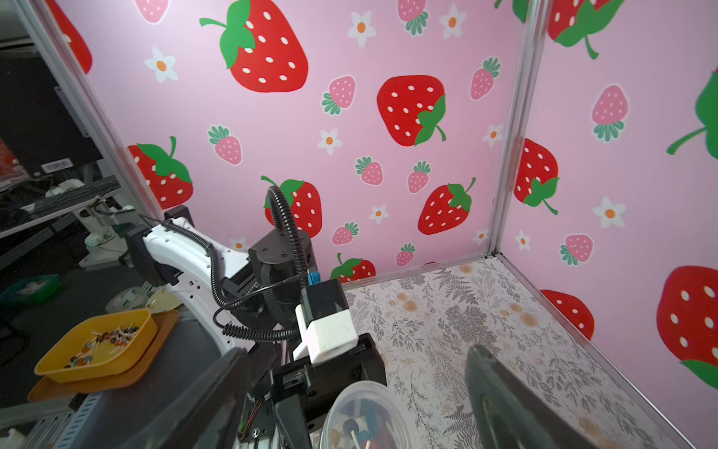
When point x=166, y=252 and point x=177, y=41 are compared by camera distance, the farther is point x=177, y=41.
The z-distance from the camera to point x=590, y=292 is 59.8 cm.
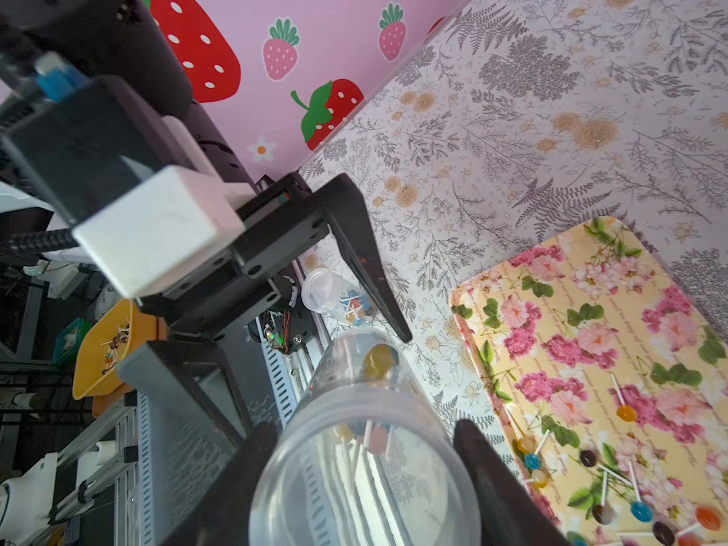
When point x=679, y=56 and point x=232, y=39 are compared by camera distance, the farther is point x=232, y=39.
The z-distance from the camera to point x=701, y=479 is 27.6 cm.
